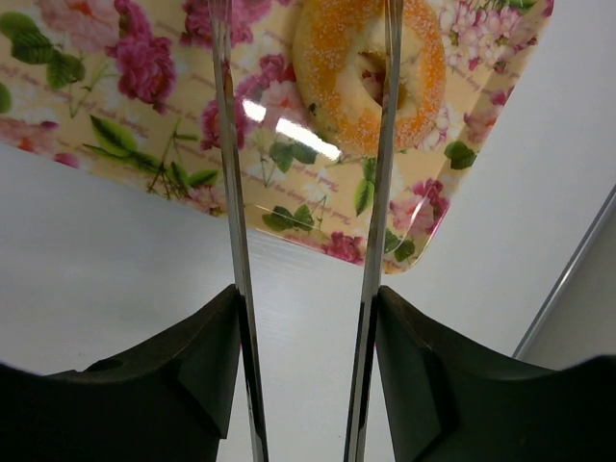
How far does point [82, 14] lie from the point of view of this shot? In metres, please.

Somewhere near 0.174 m.

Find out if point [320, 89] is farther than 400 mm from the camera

Nope.

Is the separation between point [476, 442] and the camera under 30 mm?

Nope.

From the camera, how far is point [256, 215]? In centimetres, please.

Looks like 23.5 cm.

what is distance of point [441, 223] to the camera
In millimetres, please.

Around 290 mm.

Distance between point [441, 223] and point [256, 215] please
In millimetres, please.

I get 144 mm.

